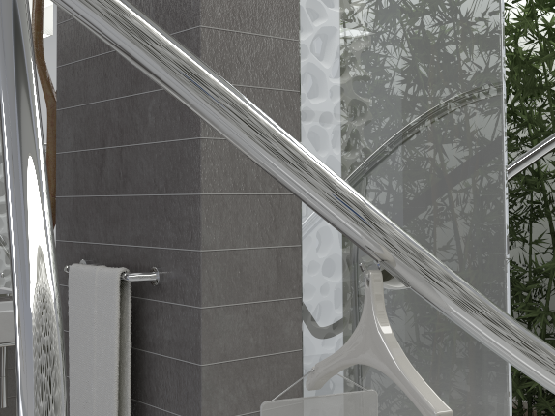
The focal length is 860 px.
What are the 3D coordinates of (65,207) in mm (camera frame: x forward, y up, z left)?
(2601, 3, 638)

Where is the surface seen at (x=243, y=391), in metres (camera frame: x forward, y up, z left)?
(2.11, -0.44, 0.08)

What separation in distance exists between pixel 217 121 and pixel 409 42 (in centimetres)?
151

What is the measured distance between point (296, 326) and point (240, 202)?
1.19 ft

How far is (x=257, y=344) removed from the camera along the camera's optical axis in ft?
7.01

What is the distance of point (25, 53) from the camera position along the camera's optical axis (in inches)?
34.5

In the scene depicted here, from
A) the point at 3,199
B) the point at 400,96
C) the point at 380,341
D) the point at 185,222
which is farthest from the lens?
the point at 3,199

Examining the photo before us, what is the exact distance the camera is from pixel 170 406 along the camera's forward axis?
2141 mm

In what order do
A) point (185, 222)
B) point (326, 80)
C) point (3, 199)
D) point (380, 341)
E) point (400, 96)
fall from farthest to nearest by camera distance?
point (3, 199) > point (400, 96) > point (326, 80) > point (185, 222) > point (380, 341)

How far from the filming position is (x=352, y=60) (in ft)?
7.68

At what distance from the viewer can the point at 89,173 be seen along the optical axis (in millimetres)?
2477

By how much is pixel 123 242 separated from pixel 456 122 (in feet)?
3.52

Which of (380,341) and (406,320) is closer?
(380,341)

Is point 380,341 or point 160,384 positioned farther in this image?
point 160,384

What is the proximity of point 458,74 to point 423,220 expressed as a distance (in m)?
0.48

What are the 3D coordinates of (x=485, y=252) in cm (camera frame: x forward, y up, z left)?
(271, -14, -66)

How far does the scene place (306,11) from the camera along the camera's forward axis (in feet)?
7.34

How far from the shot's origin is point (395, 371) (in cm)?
113

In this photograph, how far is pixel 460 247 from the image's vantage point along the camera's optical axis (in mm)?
2629

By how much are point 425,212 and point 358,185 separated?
11.3 inches

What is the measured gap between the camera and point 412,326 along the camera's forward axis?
8.17 ft

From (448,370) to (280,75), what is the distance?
1047mm

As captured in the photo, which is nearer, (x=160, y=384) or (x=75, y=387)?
(x=160, y=384)
